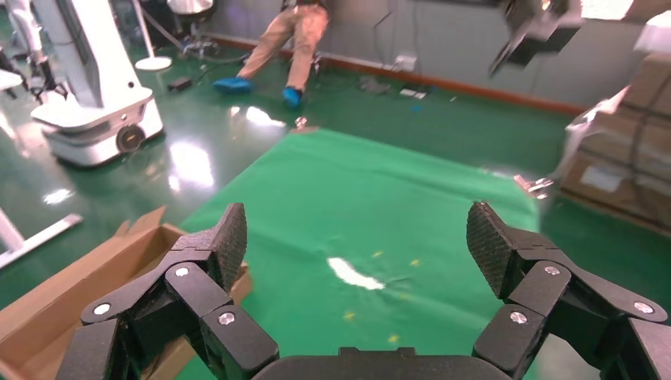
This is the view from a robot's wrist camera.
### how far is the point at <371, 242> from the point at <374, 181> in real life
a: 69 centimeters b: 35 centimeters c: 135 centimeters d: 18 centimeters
d

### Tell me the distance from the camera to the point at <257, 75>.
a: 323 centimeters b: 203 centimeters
a

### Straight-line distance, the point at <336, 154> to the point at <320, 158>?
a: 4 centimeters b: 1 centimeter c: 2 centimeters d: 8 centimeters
a

